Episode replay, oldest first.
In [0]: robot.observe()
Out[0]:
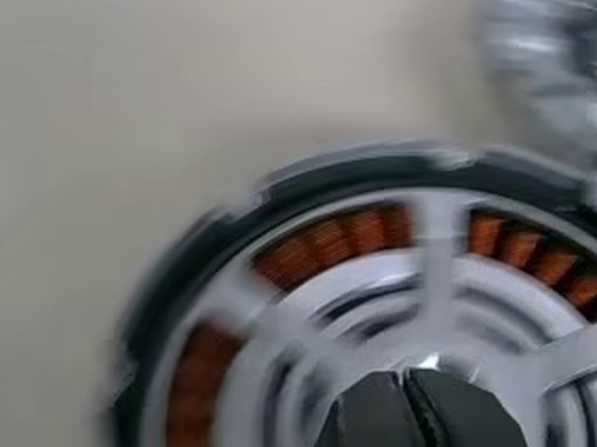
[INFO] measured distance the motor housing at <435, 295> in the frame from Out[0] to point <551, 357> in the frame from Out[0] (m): 0.02
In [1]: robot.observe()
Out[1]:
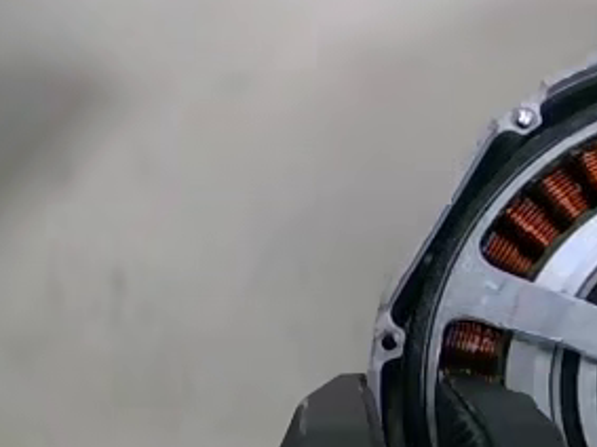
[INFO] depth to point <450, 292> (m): 0.10
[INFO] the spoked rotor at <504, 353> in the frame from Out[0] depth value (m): 0.12
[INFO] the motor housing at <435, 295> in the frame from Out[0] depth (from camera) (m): 0.13
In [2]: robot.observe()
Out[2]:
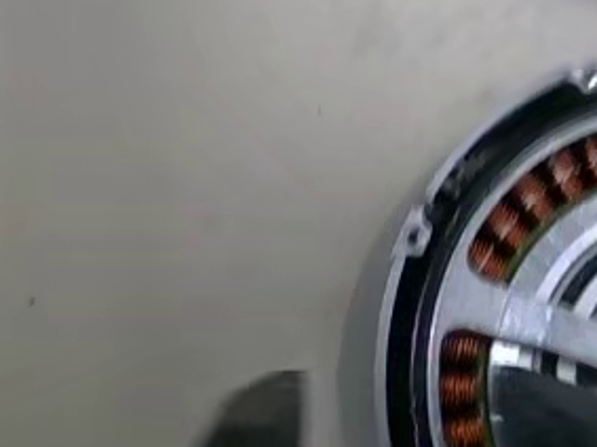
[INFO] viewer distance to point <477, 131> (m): 0.12
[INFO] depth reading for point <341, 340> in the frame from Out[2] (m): 0.13
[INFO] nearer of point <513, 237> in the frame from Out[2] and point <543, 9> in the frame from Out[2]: point <513, 237> in the frame from Out[2]
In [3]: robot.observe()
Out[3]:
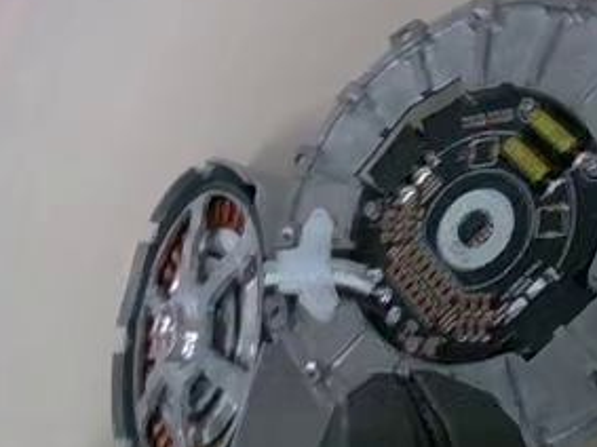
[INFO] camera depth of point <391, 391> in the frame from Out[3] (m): 0.09
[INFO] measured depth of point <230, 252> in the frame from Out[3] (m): 0.19
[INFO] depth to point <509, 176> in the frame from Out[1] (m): 0.10
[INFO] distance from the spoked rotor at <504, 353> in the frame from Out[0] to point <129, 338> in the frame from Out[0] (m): 0.06
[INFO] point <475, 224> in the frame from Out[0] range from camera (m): 0.13
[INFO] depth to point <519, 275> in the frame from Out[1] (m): 0.10
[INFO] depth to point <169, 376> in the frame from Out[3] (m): 0.21
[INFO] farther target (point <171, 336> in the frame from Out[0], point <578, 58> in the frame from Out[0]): point <578, 58> in the frame from Out[0]
